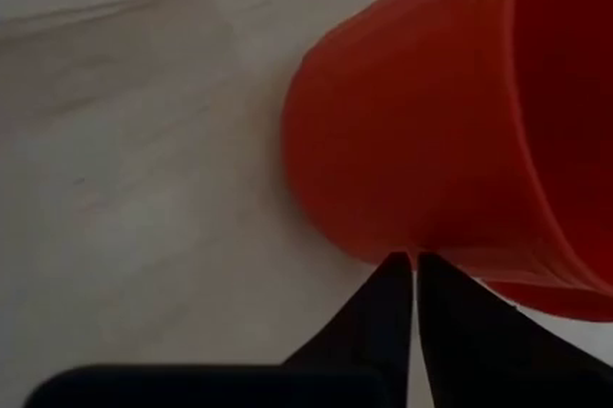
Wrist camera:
**my fingertips and the red cup seen at (487,118): how far apart? (Unit: inches)**
1.7

